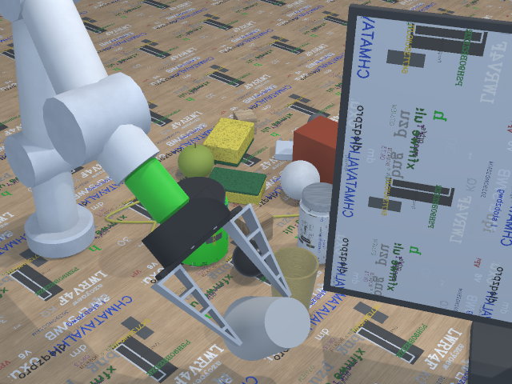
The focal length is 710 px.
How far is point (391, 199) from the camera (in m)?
0.810
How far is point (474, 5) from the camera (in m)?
1.989
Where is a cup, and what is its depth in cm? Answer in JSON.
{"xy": [266, 326], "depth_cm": 73.6}
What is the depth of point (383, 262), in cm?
86.2
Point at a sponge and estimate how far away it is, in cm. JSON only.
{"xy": [230, 141], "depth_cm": 128.7}
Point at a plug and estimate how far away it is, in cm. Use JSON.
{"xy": [283, 150], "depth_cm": 131.0}
